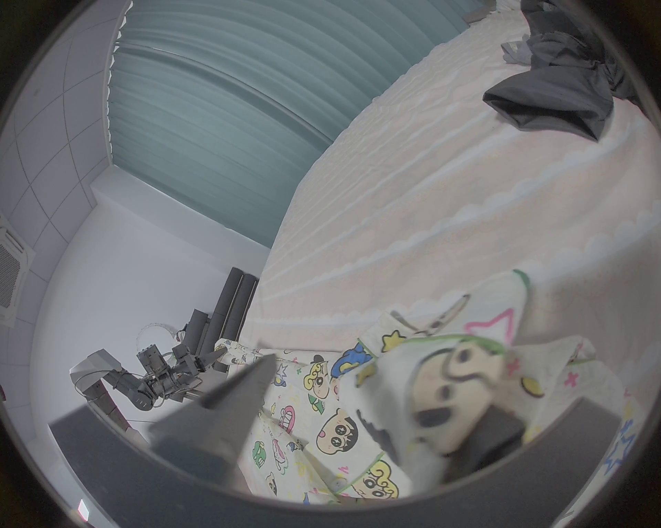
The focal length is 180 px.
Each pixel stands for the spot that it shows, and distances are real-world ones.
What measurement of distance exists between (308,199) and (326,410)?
69.3 cm

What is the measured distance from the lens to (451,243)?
14.0 centimetres

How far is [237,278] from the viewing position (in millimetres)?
2036

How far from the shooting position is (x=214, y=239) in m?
1.96

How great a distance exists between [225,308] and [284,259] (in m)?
1.70

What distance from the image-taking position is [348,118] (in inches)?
39.51

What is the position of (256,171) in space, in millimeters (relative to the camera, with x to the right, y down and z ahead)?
(-677, -868, 1462)

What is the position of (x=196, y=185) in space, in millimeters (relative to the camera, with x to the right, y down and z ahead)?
(-1467, -864, 1561)

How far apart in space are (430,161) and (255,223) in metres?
2.16

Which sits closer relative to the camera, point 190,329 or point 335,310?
point 335,310

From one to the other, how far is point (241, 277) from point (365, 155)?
2104mm

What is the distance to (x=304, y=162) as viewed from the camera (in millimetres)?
1353

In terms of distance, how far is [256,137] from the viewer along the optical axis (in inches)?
46.58

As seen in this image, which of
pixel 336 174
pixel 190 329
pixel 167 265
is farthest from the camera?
pixel 167 265

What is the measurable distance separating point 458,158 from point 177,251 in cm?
270.6

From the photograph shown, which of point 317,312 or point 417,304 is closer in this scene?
point 417,304

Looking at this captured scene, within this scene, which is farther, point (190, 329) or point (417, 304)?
point (190, 329)

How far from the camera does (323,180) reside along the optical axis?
2.116ft

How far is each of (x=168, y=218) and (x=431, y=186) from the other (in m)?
2.55

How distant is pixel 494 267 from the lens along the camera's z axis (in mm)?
100

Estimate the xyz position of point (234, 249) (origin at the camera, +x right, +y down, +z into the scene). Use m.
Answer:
(-1.225, -0.201, 2.114)

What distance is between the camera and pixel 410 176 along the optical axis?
22.6 cm

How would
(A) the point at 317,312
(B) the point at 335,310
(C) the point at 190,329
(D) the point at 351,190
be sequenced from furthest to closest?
1. (C) the point at 190,329
2. (D) the point at 351,190
3. (A) the point at 317,312
4. (B) the point at 335,310
